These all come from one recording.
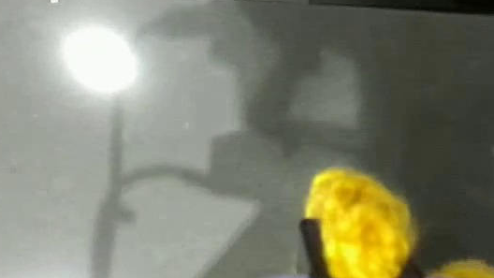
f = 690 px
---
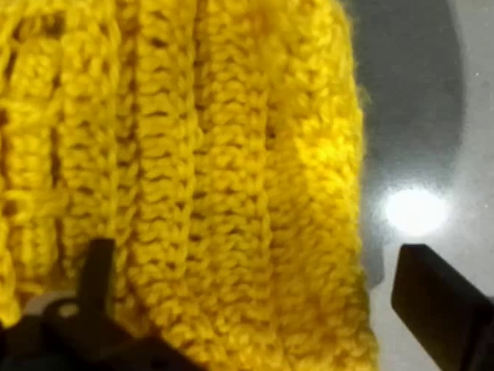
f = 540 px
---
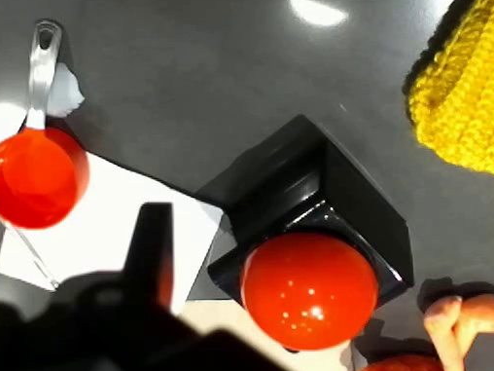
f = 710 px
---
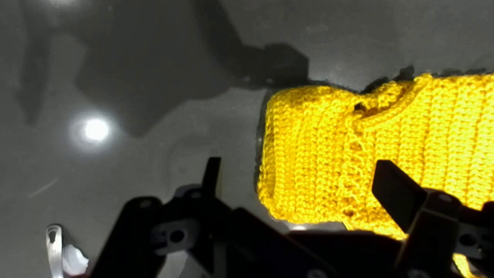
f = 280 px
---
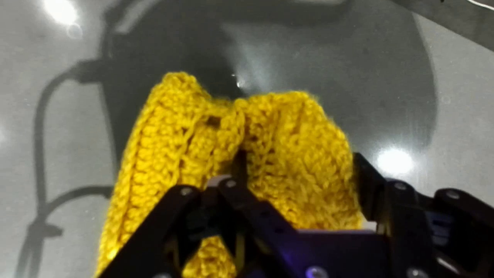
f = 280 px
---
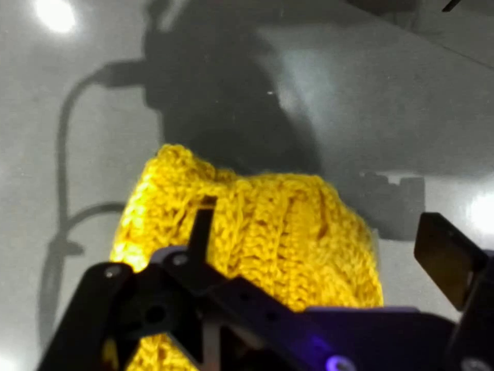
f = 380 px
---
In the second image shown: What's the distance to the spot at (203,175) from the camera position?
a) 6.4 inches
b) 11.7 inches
a
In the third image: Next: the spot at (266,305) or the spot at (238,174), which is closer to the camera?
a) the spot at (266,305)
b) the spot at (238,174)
a
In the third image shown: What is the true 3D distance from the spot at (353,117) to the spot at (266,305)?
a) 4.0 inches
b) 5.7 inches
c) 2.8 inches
b
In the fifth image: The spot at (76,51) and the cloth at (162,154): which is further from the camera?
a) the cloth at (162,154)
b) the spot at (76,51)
b
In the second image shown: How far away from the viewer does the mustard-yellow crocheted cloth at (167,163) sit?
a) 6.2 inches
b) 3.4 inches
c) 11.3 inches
a
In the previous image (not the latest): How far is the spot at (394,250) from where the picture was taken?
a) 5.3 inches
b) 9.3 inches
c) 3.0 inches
c
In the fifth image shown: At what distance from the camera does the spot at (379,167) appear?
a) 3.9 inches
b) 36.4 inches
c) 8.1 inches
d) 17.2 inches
c
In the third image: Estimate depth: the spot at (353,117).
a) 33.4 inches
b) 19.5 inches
b
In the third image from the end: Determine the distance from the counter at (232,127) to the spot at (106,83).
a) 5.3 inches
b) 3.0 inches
a
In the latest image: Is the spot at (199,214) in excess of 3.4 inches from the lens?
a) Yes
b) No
a
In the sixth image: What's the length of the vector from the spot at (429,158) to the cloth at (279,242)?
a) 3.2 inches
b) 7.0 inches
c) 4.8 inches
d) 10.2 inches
c
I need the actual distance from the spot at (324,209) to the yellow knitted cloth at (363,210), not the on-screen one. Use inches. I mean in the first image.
0.4 inches.
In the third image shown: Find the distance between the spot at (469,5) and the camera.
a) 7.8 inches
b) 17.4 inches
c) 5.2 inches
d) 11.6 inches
b
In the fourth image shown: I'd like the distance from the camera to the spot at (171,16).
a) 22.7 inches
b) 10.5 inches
b
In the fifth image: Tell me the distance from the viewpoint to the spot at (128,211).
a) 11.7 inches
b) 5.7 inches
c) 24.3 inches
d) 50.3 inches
b
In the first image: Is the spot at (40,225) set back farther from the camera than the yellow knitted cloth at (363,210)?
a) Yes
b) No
a
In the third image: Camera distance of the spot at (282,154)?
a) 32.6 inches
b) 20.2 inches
b
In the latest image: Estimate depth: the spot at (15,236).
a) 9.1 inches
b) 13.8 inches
a
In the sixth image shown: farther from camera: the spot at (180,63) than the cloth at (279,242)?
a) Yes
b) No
a
